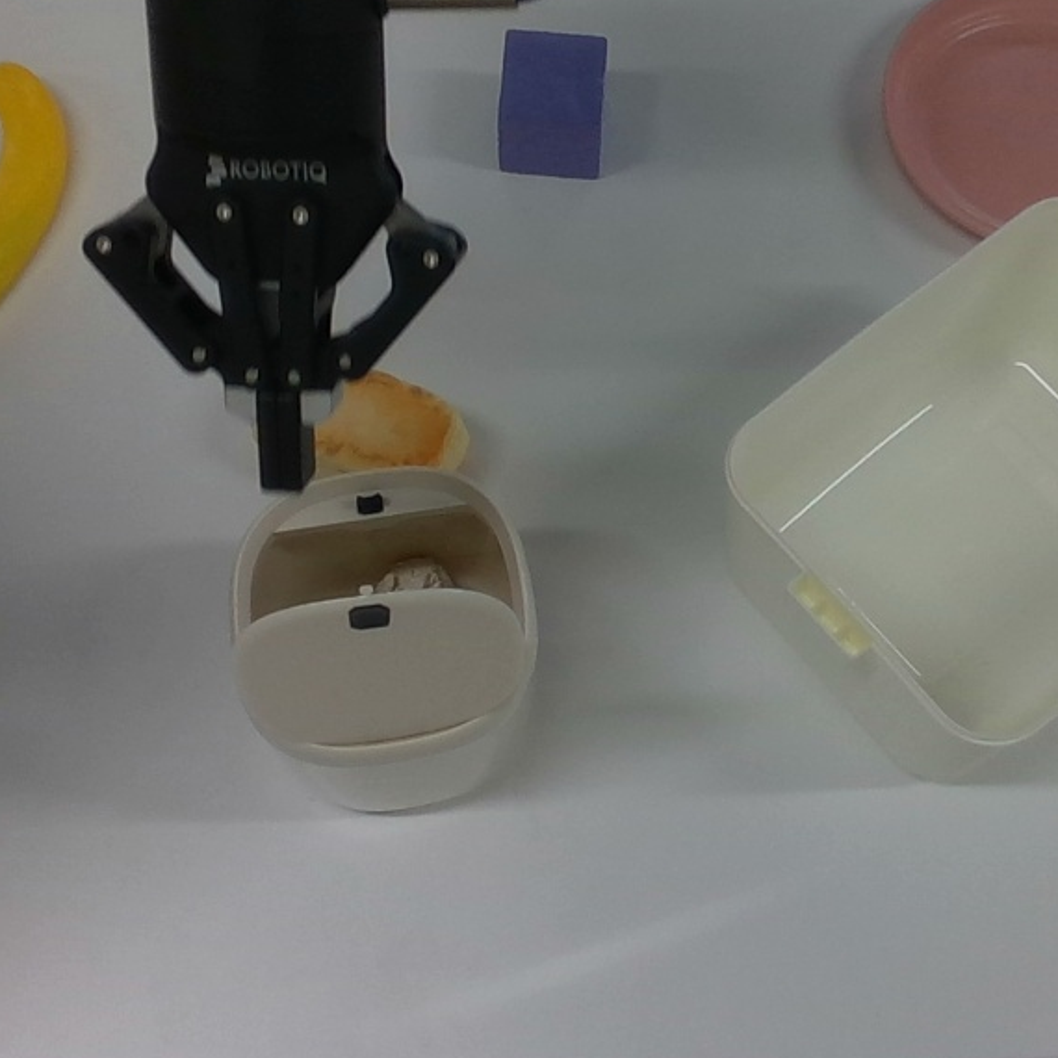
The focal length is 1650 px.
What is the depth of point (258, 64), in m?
0.504
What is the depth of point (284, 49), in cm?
50.5
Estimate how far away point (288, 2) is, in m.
0.500
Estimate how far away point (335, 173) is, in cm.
53.9
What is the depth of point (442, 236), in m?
0.552
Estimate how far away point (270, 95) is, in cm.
50.7
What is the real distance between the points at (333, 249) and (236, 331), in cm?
4.5
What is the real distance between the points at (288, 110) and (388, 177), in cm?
5.3
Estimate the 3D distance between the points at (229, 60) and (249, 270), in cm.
7.5
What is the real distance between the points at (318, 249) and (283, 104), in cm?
5.3
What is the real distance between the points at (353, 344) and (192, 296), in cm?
6.5
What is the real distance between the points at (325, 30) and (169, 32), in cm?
4.9
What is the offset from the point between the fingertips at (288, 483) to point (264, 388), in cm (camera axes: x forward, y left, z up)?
-1.8, 0.5, 3.3
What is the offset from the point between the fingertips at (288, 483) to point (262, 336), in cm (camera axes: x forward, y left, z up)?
-2.9, 0.3, 5.1
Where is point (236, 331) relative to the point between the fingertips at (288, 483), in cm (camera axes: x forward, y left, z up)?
-3.0, 1.2, 5.3
